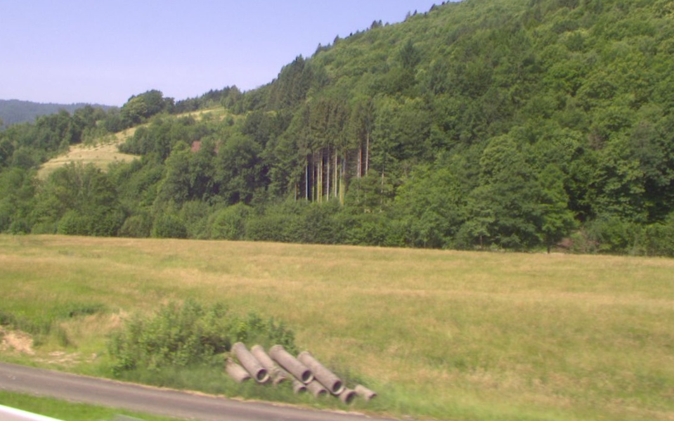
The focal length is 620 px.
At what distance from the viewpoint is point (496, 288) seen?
67.8 metres

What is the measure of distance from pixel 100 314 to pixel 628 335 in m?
38.5

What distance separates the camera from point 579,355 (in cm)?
4104

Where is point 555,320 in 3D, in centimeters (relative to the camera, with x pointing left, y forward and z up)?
(-1554, 4722, -768)

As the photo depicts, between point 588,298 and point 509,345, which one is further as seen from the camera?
point 588,298

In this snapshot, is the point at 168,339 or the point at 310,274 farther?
the point at 310,274

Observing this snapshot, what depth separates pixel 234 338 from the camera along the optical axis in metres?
29.5

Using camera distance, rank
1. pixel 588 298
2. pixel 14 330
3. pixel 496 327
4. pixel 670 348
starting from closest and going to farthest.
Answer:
pixel 14 330 → pixel 670 348 → pixel 496 327 → pixel 588 298

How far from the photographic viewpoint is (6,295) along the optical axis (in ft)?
180

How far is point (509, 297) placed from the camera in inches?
2252

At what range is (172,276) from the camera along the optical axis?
67.1m

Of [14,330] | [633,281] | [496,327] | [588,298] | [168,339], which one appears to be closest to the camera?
[168,339]

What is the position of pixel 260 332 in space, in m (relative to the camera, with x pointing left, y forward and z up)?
(3.82, 30.54, -5.81)

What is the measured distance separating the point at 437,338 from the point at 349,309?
357 inches

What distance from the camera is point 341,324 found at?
156 ft

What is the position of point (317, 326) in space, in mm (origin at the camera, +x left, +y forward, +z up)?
(1520, 47120, -8449)

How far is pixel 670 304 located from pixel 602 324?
1028 centimetres

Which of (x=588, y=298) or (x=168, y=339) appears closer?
(x=168, y=339)

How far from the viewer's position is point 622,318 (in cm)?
4748

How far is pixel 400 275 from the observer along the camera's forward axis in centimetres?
7640

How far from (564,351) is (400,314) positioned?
473 inches

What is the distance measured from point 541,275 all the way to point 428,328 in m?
34.8

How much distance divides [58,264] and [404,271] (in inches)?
1673
